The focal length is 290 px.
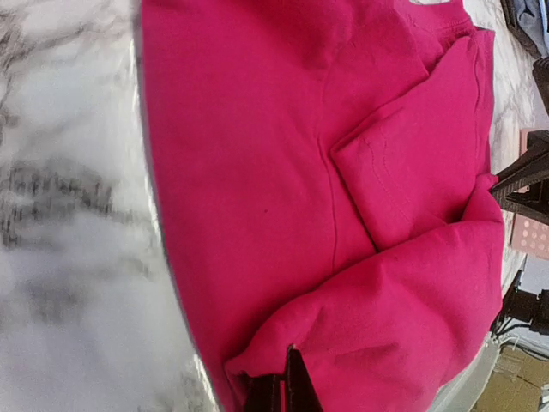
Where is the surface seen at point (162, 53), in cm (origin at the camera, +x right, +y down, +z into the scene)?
(-3.4, -4.5, 7.0)

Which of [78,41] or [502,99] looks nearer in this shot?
[78,41]

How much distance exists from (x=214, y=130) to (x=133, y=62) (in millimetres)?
32

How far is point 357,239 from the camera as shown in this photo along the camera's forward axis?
12.2cm

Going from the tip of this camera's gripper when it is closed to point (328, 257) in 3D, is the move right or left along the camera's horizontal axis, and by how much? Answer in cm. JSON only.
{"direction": "right", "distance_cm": 1.8}

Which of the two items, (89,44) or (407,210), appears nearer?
(89,44)

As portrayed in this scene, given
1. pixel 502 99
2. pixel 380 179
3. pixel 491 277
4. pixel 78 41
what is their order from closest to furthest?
1. pixel 78 41
2. pixel 380 179
3. pixel 491 277
4. pixel 502 99

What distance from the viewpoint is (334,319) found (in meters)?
0.102

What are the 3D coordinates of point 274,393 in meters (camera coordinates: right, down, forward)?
(-0.001, 0.048, 0.067)

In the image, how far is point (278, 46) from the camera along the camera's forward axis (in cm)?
8.9

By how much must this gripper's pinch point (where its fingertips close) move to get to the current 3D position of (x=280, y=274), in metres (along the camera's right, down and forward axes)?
(-0.001, -0.031, 0.008)

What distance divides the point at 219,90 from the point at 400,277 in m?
0.104

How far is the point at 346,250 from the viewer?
0.388 feet

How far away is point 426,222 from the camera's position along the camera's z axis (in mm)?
147

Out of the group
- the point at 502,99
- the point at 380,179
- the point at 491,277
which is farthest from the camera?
the point at 502,99

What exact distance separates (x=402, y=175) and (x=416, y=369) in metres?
0.098

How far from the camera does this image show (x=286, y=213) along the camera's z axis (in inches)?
3.90

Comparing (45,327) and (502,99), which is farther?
(502,99)

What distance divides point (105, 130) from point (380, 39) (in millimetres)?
120

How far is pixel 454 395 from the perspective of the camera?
1.171 ft

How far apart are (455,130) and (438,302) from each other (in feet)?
0.366

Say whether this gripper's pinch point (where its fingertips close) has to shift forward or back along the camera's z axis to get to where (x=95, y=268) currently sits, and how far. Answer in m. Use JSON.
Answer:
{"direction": "back", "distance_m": 0.022}

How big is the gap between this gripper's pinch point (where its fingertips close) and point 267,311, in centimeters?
2.0

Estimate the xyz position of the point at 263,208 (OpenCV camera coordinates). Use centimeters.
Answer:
(-0.5, -0.1, 9.4)

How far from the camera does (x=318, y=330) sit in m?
0.101

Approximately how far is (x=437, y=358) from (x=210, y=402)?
0.120m

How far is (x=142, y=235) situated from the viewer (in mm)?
78
